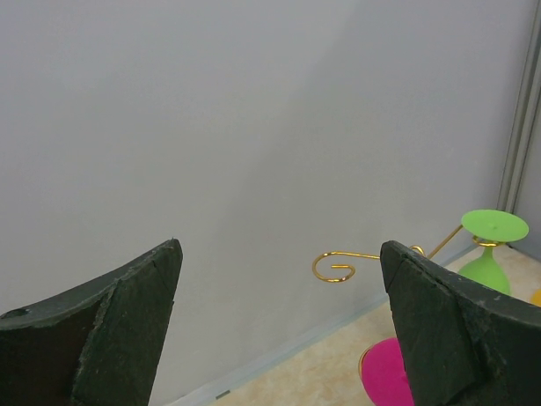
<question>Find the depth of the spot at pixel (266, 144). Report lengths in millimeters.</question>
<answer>478 millimeters.</answer>
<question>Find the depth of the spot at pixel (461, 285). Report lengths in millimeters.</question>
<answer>91 millimeters.</answer>
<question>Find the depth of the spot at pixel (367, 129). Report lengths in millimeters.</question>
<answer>543 millimeters.</answer>
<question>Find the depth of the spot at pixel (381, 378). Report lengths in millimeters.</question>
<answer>281 millimeters.</answer>
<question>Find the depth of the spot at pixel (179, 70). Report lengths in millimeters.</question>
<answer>390 millimeters.</answer>
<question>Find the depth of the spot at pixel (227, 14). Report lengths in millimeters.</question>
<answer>387 millimeters.</answer>
